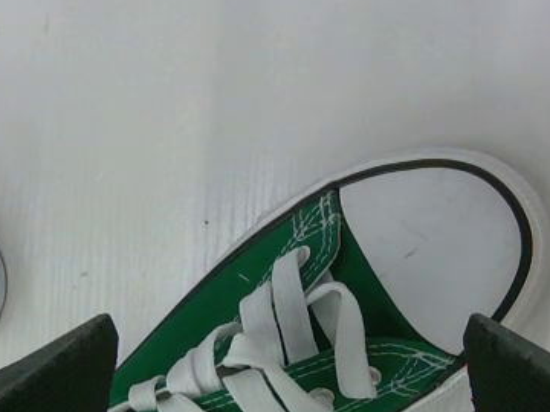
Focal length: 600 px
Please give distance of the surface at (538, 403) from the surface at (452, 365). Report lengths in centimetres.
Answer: approx 10.0 centimetres
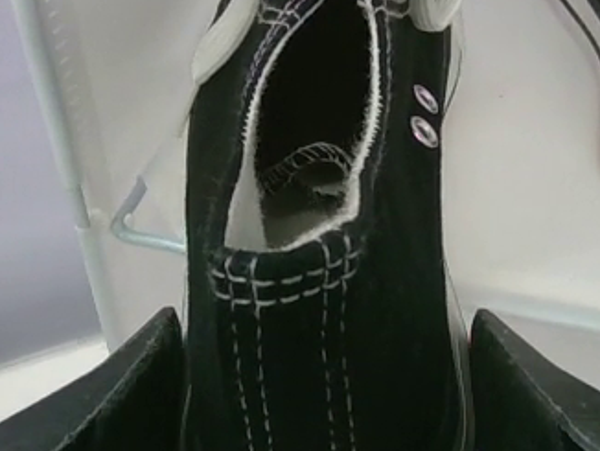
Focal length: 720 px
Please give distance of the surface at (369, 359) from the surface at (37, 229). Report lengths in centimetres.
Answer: approx 45.9 centimetres
